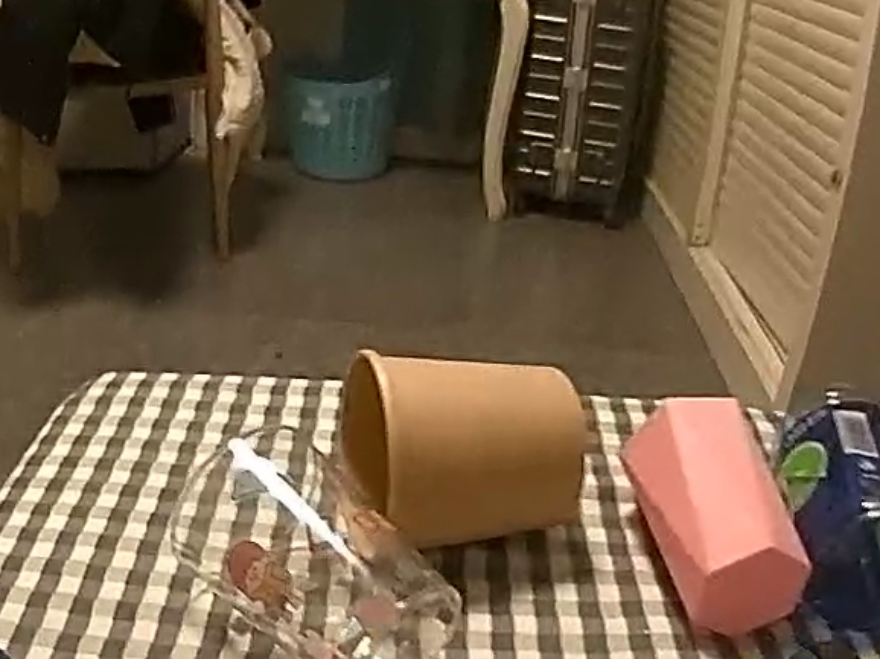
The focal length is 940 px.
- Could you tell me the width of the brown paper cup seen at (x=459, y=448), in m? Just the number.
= 0.075
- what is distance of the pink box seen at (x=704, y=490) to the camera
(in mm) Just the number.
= 373
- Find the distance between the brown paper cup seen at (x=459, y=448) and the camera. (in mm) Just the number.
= 369
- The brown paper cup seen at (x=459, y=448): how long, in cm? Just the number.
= 10.9
